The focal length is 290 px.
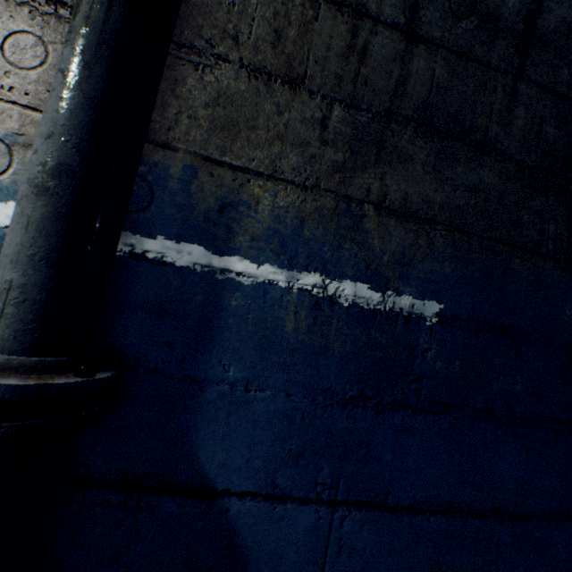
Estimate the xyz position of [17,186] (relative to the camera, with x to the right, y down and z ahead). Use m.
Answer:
(-0.74, -0.27, 0.79)

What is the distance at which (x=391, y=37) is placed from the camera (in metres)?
1.04

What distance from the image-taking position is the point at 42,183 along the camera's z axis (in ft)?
2.06

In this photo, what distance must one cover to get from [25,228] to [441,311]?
1.22 metres

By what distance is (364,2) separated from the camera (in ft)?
3.32

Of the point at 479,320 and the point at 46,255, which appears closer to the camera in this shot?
the point at 46,255

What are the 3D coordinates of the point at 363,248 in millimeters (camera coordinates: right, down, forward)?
(265, -130, 982)

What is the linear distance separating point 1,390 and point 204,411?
1.53 ft

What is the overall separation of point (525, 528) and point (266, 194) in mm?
1517

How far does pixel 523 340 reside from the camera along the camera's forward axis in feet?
3.58

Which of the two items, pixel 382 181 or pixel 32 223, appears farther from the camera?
pixel 382 181

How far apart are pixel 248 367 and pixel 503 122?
1.34 metres

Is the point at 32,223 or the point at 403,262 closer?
the point at 32,223

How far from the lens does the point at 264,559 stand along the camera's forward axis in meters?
0.86

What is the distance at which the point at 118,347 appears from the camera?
0.81 m

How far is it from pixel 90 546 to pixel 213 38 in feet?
5.03

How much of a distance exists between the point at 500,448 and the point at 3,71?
1.99 metres

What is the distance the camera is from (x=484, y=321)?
106cm

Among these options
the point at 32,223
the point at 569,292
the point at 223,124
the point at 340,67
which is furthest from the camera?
the point at 569,292

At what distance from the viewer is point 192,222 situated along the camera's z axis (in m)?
0.87

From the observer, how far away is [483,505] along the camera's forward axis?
1.02m

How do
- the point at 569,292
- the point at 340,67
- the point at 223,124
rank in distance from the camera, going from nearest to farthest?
1. the point at 223,124
2. the point at 340,67
3. the point at 569,292

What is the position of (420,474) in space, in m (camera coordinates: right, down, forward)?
(0.46, 0.64, 0.98)
